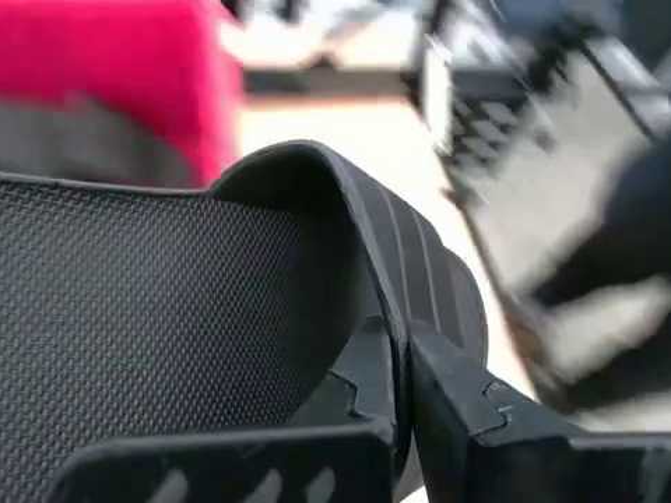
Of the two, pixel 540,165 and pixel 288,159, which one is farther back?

pixel 540,165

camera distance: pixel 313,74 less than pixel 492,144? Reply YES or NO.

YES

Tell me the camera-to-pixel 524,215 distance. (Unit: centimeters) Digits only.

170

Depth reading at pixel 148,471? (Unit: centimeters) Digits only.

4

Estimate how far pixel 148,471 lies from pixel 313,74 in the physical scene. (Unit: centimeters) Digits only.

75

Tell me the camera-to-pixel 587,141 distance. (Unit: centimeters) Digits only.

200

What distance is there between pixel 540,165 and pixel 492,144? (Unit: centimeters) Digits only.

117

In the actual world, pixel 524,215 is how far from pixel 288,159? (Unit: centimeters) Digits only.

173

